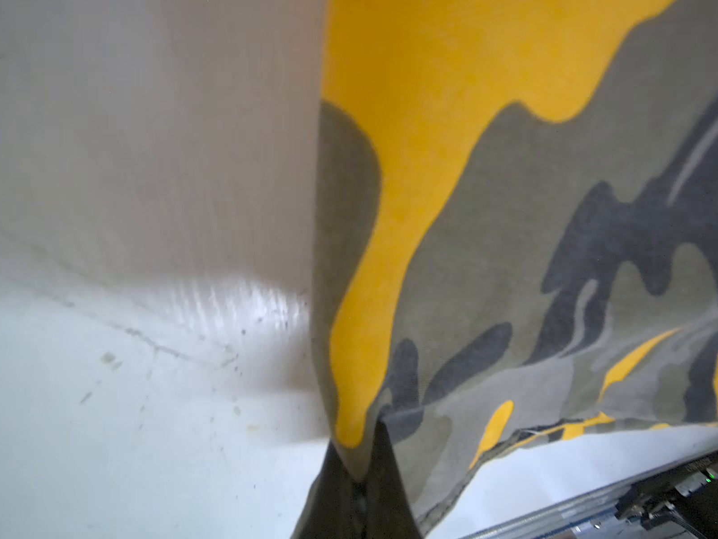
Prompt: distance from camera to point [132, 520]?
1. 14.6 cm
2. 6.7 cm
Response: 1.

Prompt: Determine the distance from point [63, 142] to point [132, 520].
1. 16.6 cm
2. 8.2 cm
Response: 1.

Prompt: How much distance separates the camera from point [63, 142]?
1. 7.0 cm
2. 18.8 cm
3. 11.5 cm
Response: 1.

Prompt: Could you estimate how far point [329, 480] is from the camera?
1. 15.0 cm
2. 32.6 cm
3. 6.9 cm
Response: 3.

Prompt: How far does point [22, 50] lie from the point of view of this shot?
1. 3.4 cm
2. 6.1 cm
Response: 2.

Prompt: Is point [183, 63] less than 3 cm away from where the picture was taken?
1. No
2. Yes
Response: 1.

